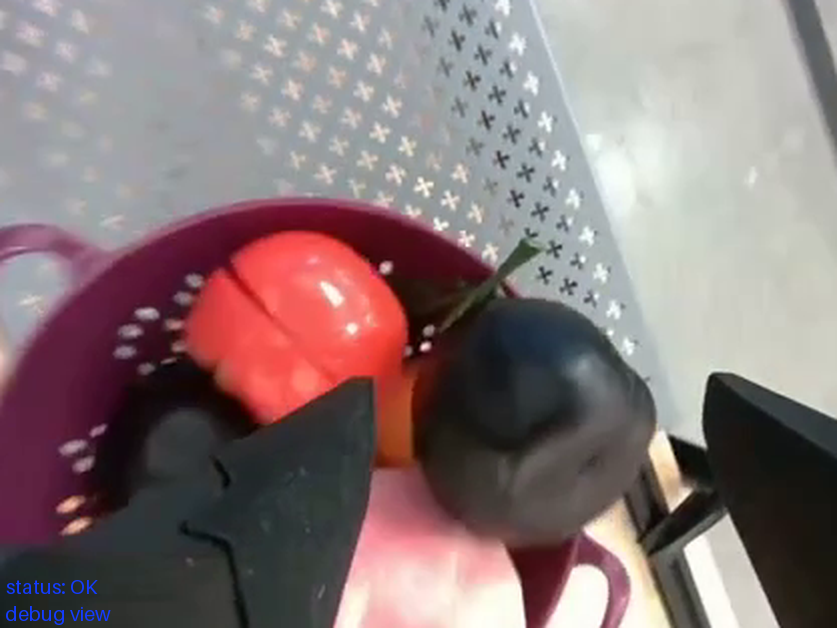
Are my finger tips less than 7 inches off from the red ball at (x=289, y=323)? yes
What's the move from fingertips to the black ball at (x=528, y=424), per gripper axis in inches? 0.1 inches left / 0.6 inches down / 0.8 inches forward
